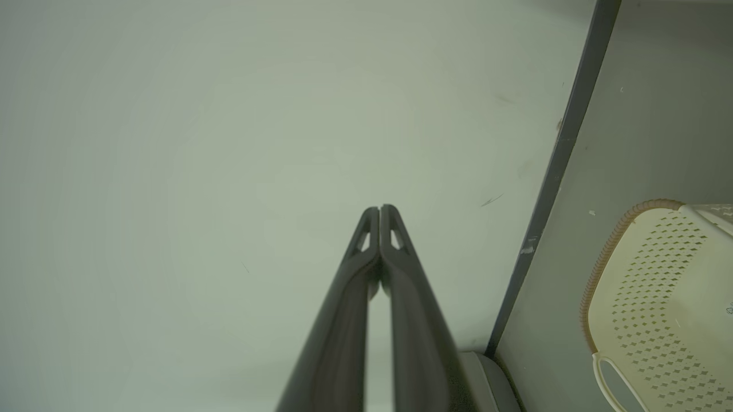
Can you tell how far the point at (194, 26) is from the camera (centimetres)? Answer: Close to 38.7 centimetres.
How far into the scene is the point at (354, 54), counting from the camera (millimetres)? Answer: 448 millimetres from the camera.
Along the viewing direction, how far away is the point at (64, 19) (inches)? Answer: Its depth is about 13.5 inches.
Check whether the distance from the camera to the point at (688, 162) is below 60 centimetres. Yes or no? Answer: yes
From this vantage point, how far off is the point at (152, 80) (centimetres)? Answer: Looks like 41.2 centimetres.
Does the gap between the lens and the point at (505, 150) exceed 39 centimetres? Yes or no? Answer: yes
